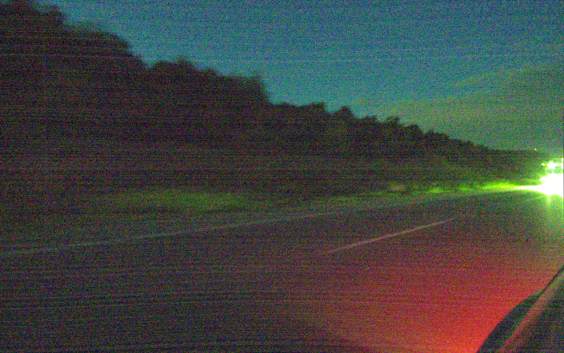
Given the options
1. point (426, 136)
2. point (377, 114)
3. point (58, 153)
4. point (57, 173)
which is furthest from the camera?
point (426, 136)

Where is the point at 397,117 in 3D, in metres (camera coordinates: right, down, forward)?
(27.20, -12.27, 66.69)

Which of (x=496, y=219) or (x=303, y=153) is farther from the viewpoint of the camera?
(x=303, y=153)

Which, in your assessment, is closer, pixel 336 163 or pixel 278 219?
pixel 278 219

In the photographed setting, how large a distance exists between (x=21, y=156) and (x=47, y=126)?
946 centimetres

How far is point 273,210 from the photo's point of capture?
40.4ft

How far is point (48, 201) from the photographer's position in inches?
376

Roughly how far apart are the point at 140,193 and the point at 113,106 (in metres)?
10.3

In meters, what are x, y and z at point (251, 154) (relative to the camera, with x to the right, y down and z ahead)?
(-1.89, -1.22, 20.42)

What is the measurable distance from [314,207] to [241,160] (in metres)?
7.76

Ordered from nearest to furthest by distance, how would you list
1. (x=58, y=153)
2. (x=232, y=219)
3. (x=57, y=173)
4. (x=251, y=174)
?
(x=232, y=219)
(x=57, y=173)
(x=58, y=153)
(x=251, y=174)

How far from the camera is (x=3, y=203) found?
388 inches

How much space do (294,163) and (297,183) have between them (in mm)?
2414

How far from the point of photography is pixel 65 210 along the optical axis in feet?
33.3

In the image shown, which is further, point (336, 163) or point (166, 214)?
point (336, 163)

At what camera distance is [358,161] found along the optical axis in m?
29.3

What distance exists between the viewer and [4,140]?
13511 mm

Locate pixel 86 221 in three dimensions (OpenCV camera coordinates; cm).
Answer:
(-605, 146, 921)

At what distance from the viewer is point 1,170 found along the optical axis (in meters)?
11.2

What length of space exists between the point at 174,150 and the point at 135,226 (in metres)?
9.79

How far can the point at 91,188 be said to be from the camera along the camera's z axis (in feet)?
39.6

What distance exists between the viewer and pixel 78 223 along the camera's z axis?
885 cm

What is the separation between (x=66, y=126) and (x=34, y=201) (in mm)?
7996
